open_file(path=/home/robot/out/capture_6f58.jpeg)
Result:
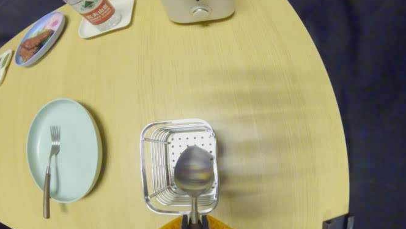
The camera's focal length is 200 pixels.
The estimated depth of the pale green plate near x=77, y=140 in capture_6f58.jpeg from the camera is 11.9 in.
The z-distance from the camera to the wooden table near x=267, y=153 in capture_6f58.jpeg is 10.9 in.
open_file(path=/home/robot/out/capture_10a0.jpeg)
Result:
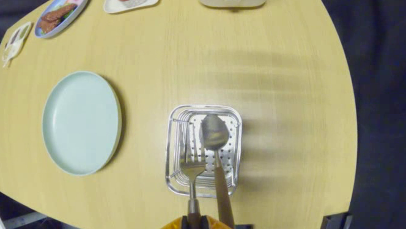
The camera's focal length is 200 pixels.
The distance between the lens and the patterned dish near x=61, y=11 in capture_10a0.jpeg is 13.7 in.
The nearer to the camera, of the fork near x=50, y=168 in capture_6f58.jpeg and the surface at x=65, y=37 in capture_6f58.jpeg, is the fork near x=50, y=168 in capture_6f58.jpeg.
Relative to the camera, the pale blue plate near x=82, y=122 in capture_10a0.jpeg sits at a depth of 12.9 in.
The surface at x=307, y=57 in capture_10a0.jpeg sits 11.5 in from the camera.
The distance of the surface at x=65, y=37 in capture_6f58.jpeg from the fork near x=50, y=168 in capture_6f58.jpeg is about 14.6 in.
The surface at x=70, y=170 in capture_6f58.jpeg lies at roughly 11.4 in from the camera.
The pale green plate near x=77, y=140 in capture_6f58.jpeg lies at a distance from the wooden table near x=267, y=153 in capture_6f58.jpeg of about 12.7 in.
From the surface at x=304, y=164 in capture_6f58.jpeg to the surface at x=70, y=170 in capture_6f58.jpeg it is 15.9 in.
